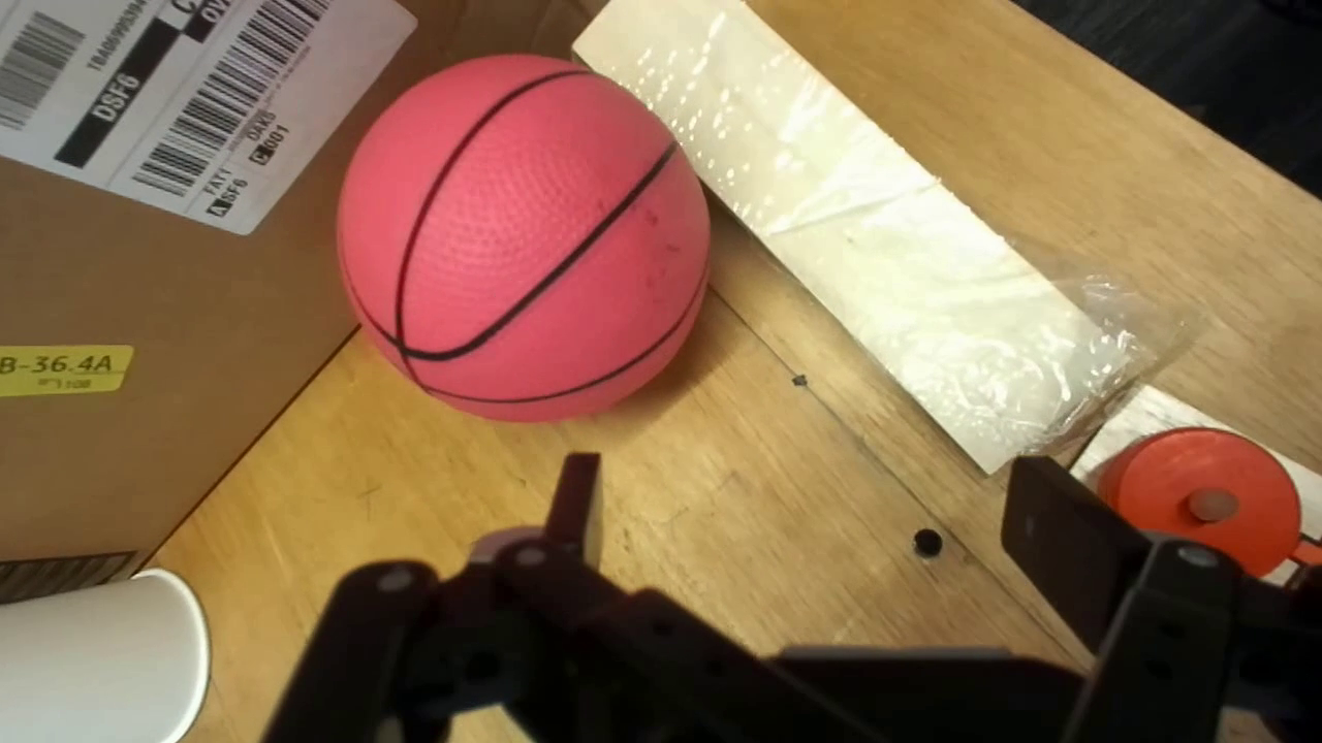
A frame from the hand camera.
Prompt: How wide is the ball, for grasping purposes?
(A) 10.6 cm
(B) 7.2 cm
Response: (A) 10.6 cm

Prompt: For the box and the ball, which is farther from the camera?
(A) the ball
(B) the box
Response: (B) the box

